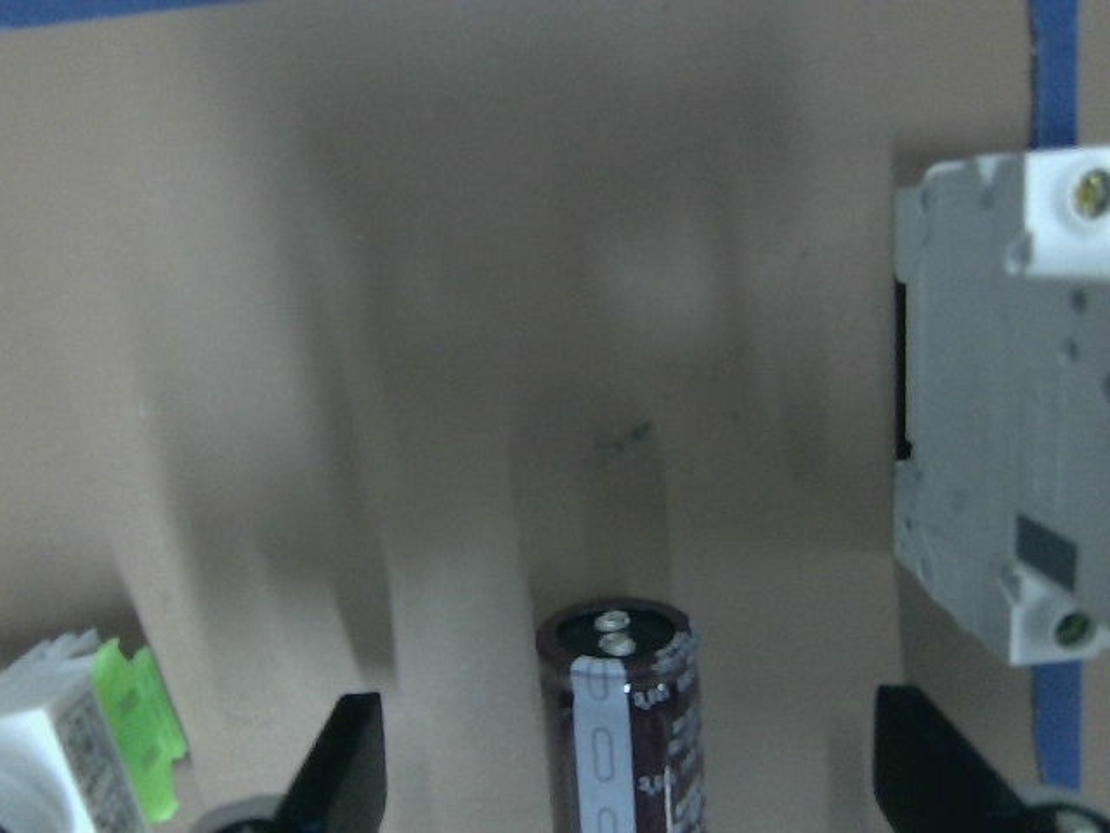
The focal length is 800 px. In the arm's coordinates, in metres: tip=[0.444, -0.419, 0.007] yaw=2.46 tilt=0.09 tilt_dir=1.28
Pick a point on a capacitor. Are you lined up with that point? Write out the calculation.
Capacitor: pixel (618, 658)
Spot straight below the gripper: (621, 707)
Offset right in the image ≈ -0.002 m
Offset up in the image ≈ 0.020 m
Image right, in the arm's axes = (cos(yaw), sin(yaw)) = (cos(2.46), sin(2.46)) = (-0.777, 0.630)
Image up, in the arm's axes = (-sin(yaw), cos(yaw)) = (-0.630, -0.777)
Move = offset right * image right + offset up * image up = -0.002 * (-0.777, 0.630) + 0.020 * (-0.630, -0.777) = (-0.011, -0.017) m
Target = tip + move = (0.444, -0.419) + (-0.011, -0.017) = (0.433, -0.436) m
Distance to move = sqrt((-0.011)^2 + (-0.017)^2) = 0.02025 m
Lined up (within 0.02 m)? 0.02025 >= 0.02, so no
